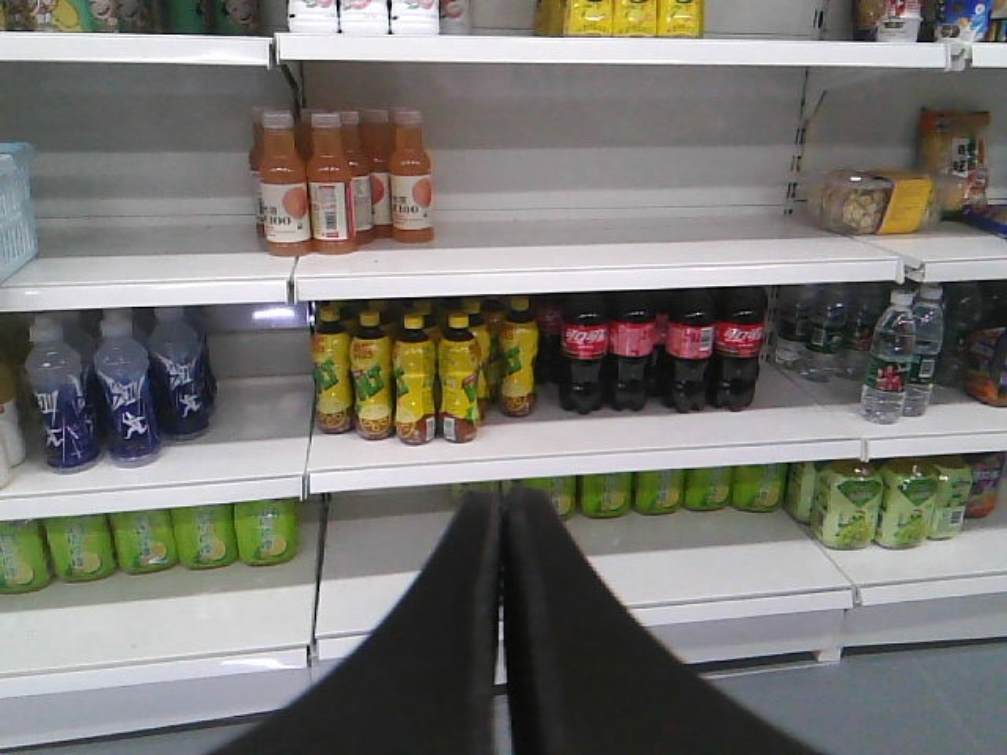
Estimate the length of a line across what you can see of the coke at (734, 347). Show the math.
True size ≈ 7.6 cm
Edge pixels: (714, 345), (760, 350)
Size in the image = sqrt((760 - 714)^2 + (350 - 345)^2) = 46 px
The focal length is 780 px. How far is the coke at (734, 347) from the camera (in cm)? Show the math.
Depth = focal length * true size / size in the image = 780 * 7.6 / 46 = 128.9 cm
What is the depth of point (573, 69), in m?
1.328
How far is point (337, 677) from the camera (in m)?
0.072
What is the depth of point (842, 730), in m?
1.239
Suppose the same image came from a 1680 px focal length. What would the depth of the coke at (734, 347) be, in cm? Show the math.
Depth = focal length * true size / size in the image = 1680 * 7.6 / 46 = 277.6 cm
